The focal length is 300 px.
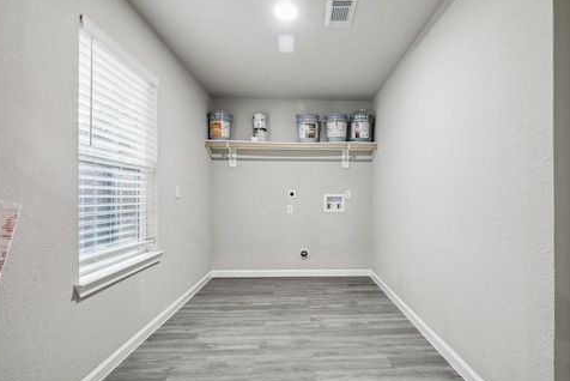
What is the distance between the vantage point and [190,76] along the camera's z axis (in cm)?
324

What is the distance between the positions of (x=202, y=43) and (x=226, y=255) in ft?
8.28

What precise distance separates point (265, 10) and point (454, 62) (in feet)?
4.25

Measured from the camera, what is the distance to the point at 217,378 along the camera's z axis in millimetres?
1760

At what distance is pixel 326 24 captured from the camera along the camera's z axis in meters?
2.18

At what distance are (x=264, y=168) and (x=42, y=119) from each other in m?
2.65

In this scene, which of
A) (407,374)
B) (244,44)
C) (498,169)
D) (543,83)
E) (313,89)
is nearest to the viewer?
(543,83)

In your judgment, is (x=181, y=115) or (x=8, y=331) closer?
(x=8, y=331)

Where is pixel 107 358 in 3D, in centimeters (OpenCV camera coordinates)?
(-103, 99, 185)

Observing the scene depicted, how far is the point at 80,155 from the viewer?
1.74m

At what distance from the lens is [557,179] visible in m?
1.03

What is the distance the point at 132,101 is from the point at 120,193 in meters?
0.66

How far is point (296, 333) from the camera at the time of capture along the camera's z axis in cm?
227

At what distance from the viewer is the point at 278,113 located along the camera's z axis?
3.95m

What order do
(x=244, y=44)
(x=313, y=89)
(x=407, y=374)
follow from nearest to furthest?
(x=407, y=374) < (x=244, y=44) < (x=313, y=89)

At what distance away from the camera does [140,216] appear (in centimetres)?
238

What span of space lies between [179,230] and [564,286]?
2.78 metres

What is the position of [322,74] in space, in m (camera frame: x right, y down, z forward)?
(0.41, -1.21, 3.11)

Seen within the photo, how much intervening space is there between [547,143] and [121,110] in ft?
7.74

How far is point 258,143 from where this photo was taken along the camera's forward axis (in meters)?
3.67

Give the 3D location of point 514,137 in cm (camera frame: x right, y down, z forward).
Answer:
(103, -24, 125)

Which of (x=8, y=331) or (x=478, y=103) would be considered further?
(x=478, y=103)

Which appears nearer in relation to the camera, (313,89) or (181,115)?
(181,115)
